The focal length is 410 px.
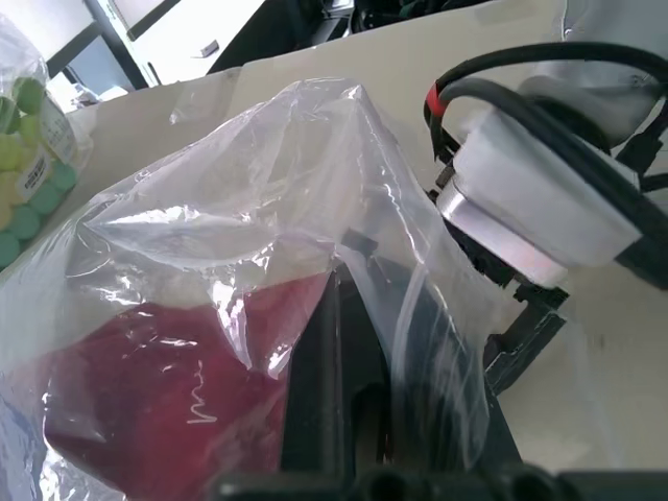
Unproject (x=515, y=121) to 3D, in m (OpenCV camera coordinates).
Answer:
(0.052, -0.038, 0.116)

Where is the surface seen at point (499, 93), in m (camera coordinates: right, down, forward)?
(0.048, -0.046, 0.117)

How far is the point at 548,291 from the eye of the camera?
14.0 centimetres

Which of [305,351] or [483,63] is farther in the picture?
[483,63]

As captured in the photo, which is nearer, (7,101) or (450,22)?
(7,101)

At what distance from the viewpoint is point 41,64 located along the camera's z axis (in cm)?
35.3

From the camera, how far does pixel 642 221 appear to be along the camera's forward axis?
107mm

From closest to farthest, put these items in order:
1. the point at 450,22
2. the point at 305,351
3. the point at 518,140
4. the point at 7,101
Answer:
the point at 305,351 < the point at 518,140 < the point at 7,101 < the point at 450,22

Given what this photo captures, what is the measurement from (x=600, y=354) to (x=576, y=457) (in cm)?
4.9

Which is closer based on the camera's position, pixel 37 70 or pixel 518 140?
pixel 518 140

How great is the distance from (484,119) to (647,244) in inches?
2.18

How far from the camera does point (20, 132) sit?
317 millimetres

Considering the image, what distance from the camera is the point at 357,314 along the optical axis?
2.95 inches

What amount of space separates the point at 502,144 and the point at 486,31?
0.348 meters

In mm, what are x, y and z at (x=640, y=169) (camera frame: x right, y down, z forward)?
(115, -31, 151)

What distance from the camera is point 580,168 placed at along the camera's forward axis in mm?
114

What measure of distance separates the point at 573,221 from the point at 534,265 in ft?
0.058

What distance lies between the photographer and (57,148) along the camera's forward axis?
1.167 feet

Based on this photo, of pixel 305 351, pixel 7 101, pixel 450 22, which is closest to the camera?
pixel 305 351

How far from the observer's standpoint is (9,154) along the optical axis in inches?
11.88

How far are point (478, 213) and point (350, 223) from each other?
4.3 centimetres

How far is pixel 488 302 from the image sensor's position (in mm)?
121
